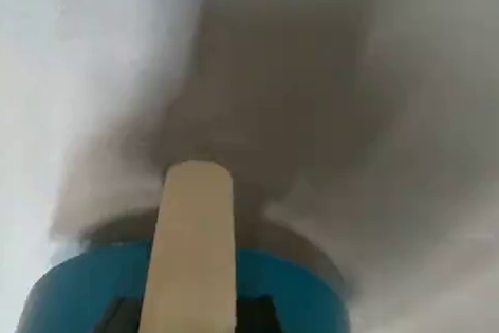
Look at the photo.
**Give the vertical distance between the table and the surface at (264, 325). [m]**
0.106 m

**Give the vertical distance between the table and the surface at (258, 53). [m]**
0.000 m

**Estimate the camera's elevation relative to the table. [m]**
0.167 m

